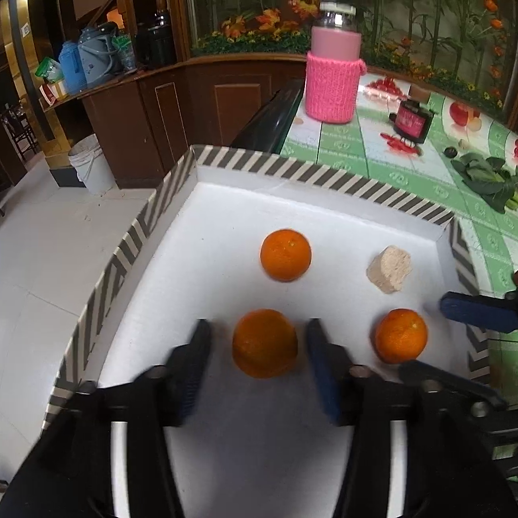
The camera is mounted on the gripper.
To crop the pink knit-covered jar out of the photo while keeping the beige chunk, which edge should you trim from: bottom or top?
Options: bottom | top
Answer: top
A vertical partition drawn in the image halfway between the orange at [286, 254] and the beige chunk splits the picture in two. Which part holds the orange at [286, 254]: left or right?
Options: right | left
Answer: left
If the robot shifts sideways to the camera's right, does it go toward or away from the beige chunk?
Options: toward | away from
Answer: toward
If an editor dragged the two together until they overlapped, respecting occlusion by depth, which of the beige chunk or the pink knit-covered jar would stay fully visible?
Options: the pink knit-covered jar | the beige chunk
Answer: the beige chunk
